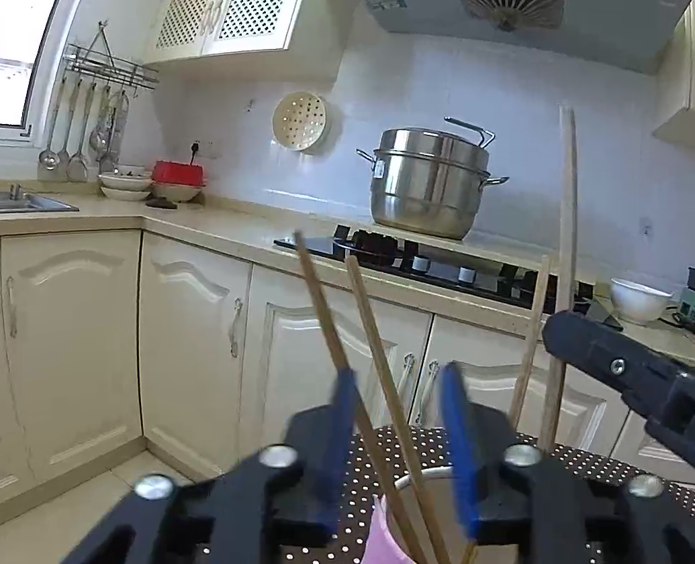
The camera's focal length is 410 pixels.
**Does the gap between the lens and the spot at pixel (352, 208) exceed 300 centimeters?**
No.

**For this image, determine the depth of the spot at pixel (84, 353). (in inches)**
37.2 inches.

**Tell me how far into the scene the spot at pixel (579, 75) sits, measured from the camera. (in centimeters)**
97.5 centimeters.

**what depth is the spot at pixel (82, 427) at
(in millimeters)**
961 millimeters.

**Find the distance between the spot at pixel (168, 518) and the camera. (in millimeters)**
62 millimeters.

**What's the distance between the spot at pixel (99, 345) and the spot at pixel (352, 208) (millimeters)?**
886 millimeters.

